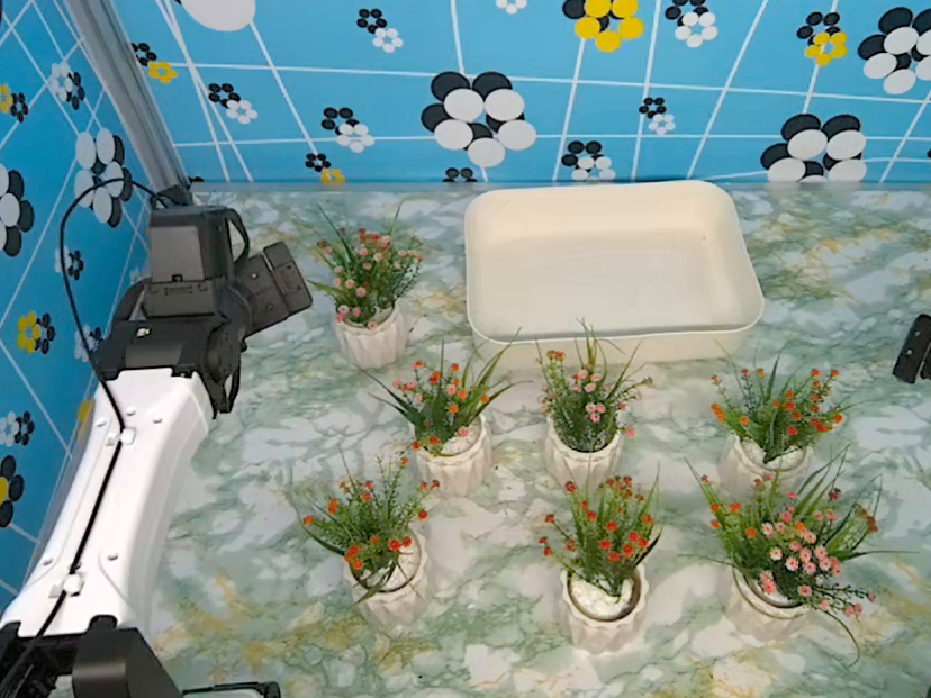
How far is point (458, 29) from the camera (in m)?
1.08
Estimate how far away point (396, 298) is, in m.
1.00
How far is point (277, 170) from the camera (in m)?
1.26
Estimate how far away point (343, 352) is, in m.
1.01
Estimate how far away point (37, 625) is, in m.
0.41
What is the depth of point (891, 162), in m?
1.24
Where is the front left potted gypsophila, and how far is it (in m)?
(376, 526), 0.787 m
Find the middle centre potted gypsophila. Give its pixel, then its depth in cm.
(586, 396), 85.9 cm
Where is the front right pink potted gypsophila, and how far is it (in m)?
(788, 547), 0.734 m
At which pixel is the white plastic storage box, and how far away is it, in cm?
(665, 269), 115.1 cm
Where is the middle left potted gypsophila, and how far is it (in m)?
(445, 404), 0.850 m
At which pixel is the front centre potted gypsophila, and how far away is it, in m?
(606, 537), 0.744 m
